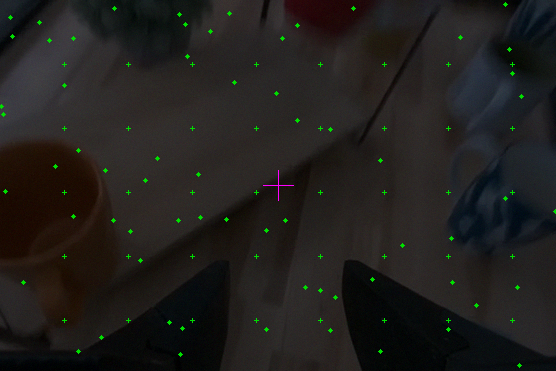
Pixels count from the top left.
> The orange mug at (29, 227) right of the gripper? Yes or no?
No
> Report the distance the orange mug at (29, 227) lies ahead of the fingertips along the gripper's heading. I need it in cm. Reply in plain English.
The orange mug at (29, 227) is 16.7 cm ahead.
